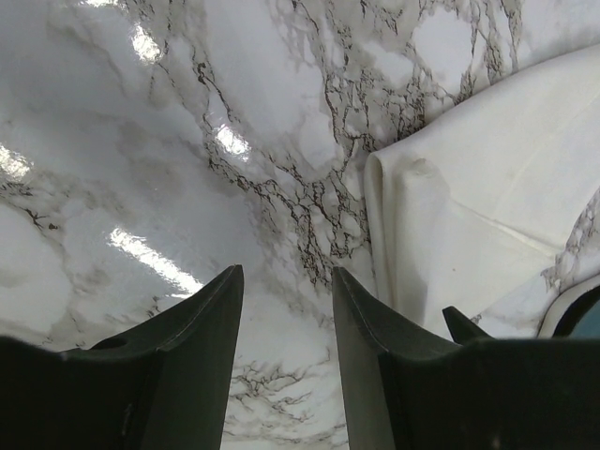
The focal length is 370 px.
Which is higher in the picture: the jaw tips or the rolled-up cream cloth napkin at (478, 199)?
The rolled-up cream cloth napkin at (478, 199)

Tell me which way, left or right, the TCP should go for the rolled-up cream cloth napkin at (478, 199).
Right

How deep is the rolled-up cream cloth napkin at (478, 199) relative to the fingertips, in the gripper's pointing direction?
~5.2 in

